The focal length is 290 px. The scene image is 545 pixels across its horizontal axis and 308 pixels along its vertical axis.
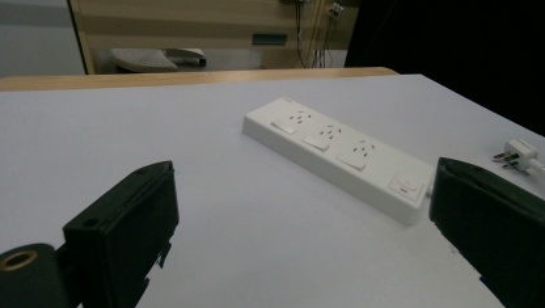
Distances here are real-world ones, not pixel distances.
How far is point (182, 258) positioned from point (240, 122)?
0.21 m

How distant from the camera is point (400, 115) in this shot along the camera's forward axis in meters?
0.47

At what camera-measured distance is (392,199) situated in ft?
0.89

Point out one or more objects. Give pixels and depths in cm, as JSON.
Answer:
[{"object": "strip", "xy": [337, 151], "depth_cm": 31.2}, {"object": "plug", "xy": [516, 154], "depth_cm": 37.9}]

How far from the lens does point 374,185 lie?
277 millimetres

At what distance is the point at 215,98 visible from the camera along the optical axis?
419 mm

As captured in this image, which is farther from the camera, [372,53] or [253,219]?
[372,53]

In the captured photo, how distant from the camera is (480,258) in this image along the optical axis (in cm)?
7.5

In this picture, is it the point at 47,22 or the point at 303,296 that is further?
the point at 47,22

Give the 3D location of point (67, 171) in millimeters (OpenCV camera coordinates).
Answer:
(-189, 16, 261)

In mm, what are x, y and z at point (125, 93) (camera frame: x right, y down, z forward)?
(-202, -82, 389)

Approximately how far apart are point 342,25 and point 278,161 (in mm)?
1678

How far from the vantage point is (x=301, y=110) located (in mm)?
376

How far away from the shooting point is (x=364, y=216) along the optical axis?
10.75 inches

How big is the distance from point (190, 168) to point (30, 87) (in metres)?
0.30

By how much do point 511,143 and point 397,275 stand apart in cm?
30.0

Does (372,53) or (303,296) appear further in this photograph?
(372,53)

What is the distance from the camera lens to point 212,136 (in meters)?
0.34
